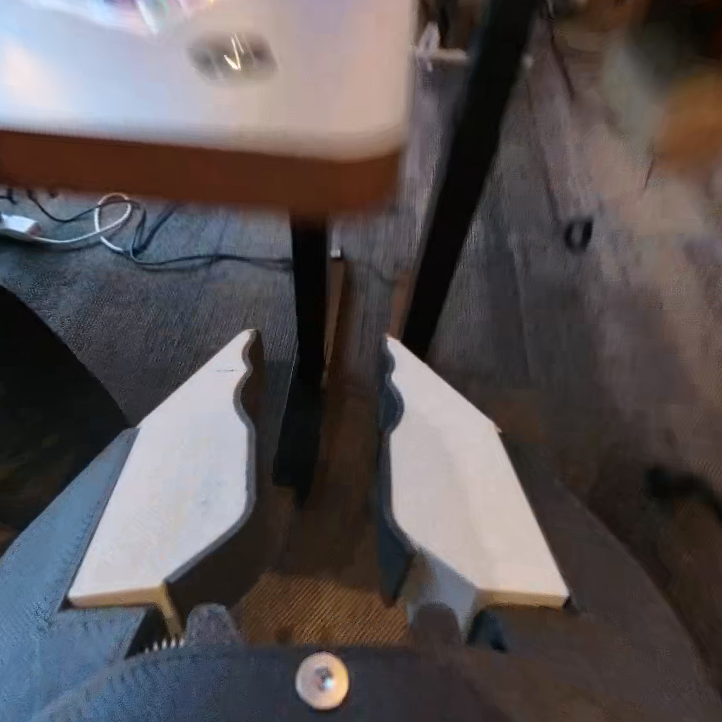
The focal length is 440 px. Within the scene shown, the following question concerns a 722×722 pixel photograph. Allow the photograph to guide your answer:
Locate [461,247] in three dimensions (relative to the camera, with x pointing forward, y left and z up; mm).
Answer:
(600, -128, 147)

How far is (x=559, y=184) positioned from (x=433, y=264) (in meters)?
0.904

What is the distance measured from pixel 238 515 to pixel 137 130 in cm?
14.6

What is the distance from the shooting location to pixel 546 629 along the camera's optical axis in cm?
6.0

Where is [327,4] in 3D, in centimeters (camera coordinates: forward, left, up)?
(22.7, 1.9, 17.8)

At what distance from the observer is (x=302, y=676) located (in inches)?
1.90

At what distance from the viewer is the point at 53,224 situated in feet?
3.611

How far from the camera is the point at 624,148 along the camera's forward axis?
4.771 feet

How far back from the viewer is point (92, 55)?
182mm

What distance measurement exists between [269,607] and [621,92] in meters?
0.706

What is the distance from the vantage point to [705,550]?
73.7cm

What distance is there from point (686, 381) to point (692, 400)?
4.7 centimetres

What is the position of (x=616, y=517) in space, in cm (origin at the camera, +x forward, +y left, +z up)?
(75.7, -41.9, -26.5)

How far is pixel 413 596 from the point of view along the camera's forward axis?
2.80 inches

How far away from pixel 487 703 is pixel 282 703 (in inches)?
0.89

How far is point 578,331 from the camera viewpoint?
3.282 feet

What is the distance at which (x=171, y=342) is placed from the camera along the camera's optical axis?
906 millimetres
